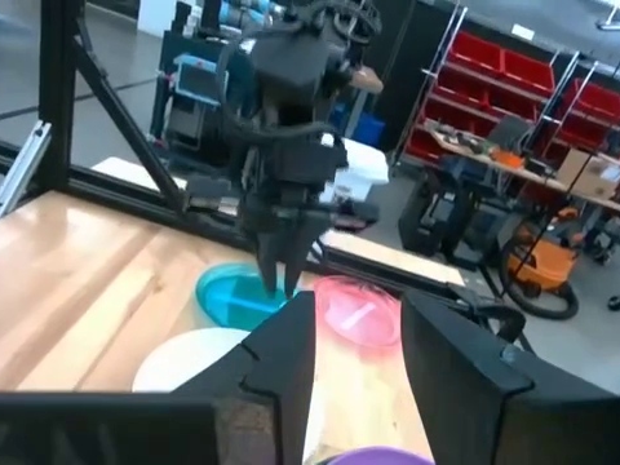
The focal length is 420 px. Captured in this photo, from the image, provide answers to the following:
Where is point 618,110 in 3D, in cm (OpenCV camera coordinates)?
(268.3, -106.4, 355.5)

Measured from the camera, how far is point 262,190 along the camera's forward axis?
0.361 metres

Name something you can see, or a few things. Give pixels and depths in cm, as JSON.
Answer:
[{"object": "translucent blue plate", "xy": [235, 296], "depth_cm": 56.2}]

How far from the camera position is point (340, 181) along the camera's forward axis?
2.375 m

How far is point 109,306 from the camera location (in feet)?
1.573

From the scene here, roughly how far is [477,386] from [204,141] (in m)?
3.027

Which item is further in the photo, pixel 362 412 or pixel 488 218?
pixel 488 218

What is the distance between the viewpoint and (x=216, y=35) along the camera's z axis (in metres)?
2.744

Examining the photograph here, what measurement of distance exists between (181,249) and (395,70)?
3.584 meters

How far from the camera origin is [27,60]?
3.785 m

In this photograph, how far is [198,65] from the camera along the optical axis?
8.270 ft

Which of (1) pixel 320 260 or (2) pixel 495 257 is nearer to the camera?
(1) pixel 320 260

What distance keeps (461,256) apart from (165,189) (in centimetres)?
277.4

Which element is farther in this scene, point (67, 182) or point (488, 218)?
point (488, 218)

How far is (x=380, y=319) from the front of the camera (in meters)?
0.620

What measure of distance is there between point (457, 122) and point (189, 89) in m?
2.369

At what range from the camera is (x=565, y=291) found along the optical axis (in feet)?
10.199

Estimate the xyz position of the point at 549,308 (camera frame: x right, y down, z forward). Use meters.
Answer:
(1.681, 0.530, 2.876)
